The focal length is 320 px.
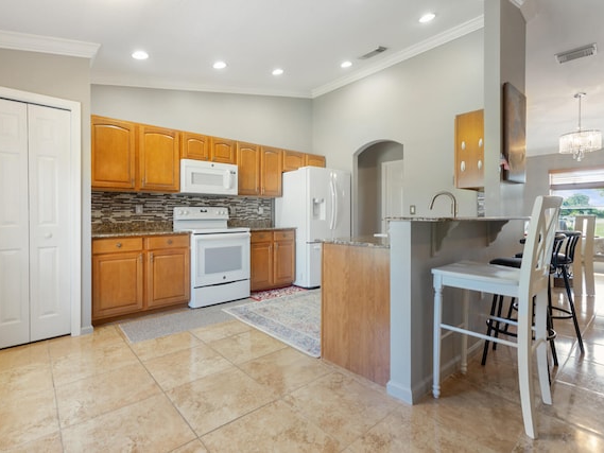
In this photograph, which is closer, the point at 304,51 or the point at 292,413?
the point at 292,413

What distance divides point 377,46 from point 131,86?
2.98 meters

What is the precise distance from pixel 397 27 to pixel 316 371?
3381mm

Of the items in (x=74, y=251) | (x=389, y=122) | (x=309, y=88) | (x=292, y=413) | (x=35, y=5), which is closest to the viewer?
(x=292, y=413)

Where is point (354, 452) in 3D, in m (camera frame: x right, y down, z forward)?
(0.23, 1.00, 1.42)

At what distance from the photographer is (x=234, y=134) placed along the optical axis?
4.64m

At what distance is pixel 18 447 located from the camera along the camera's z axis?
142 cm

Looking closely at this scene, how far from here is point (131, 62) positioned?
3.45 metres

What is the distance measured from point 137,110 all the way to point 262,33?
6.01 feet

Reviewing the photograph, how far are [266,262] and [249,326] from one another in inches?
55.1

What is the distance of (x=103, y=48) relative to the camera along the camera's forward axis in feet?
10.1

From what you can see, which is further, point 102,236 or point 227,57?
point 227,57

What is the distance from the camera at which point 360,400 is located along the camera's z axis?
5.99 feet

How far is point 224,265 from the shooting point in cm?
381

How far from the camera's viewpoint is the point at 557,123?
19.8 ft

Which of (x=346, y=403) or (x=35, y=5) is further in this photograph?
(x=35, y=5)

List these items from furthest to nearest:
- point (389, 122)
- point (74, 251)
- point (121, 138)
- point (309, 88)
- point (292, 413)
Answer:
point (309, 88)
point (389, 122)
point (121, 138)
point (74, 251)
point (292, 413)

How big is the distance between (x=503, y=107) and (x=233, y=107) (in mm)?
3394

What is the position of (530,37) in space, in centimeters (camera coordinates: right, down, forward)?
(235, -195, 340)

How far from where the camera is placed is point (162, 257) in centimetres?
340

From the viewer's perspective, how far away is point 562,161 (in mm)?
7287

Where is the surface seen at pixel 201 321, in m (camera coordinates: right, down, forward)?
(-1.01, 0.95, 3.15)

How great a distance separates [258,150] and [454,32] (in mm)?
2659
